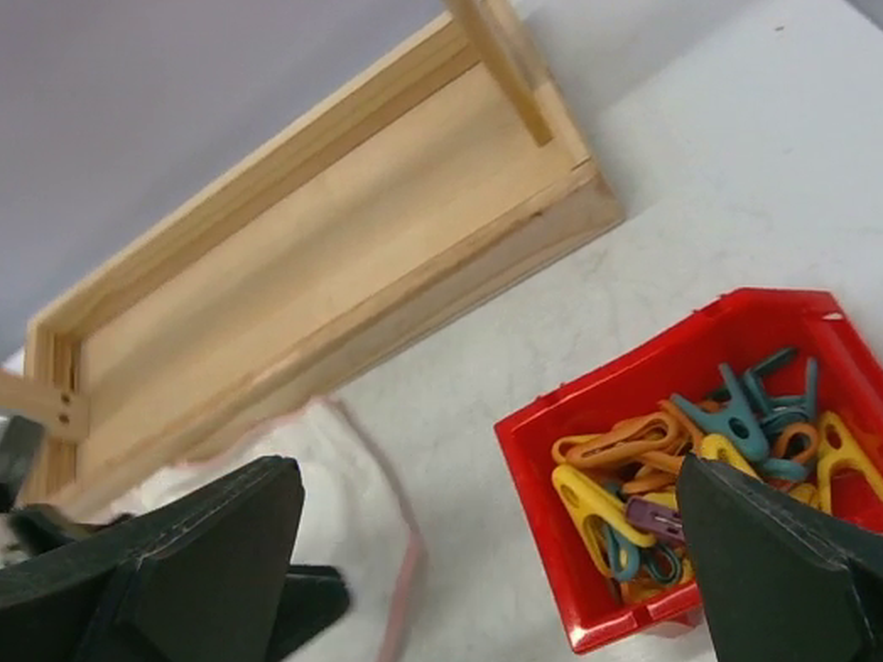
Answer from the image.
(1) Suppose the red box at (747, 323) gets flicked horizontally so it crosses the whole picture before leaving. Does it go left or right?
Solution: Left.
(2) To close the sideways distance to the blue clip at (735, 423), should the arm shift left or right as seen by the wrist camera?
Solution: Right.
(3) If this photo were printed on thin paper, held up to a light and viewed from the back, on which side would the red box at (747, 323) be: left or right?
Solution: Left.
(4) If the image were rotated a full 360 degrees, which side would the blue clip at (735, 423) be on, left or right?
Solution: Right.
